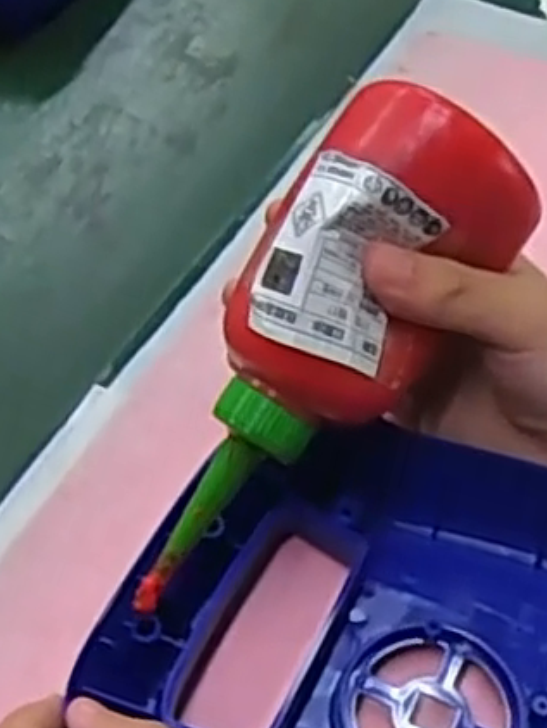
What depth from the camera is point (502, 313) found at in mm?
314

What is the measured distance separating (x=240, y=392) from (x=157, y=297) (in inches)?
6.51

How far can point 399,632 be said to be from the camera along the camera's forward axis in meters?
0.339

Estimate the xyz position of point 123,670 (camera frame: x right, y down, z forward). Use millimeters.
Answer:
(-44, 90, 314)

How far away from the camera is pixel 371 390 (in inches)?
12.17

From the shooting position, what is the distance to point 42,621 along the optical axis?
348 mm

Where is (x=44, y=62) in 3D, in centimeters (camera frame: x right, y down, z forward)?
(-12.9, -17.0, 59.4)

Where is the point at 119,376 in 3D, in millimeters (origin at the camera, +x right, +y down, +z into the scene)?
(-61, 5, 417)

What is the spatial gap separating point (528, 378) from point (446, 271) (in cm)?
4.4

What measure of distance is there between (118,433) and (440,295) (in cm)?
14.9

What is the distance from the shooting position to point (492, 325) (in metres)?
0.314

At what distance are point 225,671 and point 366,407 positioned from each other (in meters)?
0.103

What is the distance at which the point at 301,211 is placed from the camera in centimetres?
29.9

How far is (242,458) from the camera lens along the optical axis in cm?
31.5

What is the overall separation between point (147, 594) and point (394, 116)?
0.515 ft

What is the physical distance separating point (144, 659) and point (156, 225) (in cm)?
22.8

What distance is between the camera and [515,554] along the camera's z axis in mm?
362

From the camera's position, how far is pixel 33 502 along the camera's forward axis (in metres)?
0.381
